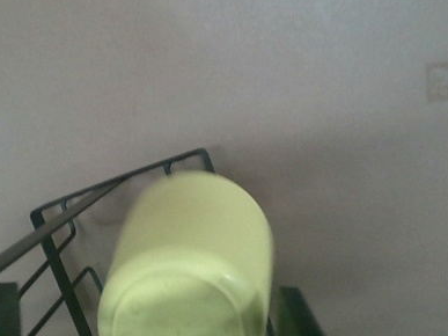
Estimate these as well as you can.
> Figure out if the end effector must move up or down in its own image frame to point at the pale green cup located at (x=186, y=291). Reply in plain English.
Up from the camera's view.
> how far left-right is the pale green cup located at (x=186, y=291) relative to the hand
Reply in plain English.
0.5 inches to the right, roughly.
